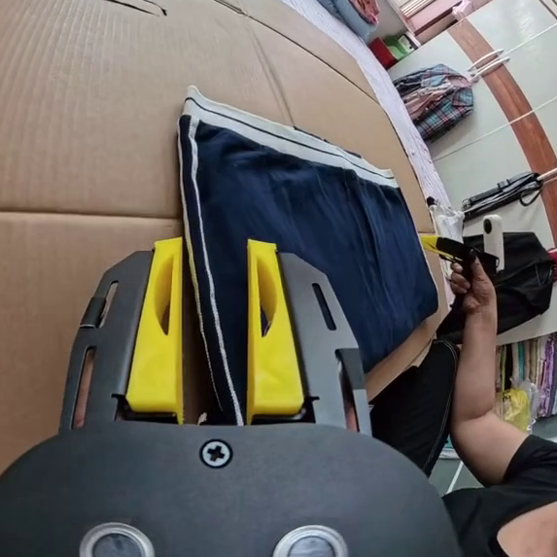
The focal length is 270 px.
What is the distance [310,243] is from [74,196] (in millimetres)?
291

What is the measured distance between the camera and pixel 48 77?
158mm

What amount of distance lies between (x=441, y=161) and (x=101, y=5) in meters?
2.924

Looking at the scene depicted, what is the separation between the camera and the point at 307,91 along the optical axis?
0.550 m

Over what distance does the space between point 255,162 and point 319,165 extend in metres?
0.151

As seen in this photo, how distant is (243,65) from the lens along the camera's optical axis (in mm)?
402

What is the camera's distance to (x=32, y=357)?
0.138 metres

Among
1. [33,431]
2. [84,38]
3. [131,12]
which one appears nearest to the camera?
[33,431]

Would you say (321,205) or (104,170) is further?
(321,205)

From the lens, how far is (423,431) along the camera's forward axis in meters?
0.641

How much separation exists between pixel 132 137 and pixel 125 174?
0.156ft

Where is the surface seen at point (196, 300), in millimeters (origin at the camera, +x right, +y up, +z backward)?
(-72, -21, -237)

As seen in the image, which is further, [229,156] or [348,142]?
[348,142]

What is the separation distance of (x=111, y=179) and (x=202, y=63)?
277mm

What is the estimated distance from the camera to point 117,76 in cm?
22.0

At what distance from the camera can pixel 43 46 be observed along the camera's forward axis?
150mm

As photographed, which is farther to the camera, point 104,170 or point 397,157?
point 397,157

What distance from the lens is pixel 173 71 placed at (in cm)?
28.3

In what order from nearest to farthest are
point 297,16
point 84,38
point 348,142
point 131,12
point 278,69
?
point 84,38
point 131,12
point 278,69
point 348,142
point 297,16

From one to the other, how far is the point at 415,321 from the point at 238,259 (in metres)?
0.512

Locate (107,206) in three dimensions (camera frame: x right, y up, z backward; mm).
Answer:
(-146, 61, -198)

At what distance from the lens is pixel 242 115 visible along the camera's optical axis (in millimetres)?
328

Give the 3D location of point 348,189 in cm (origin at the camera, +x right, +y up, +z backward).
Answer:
(13.4, 15.9, -48.9)
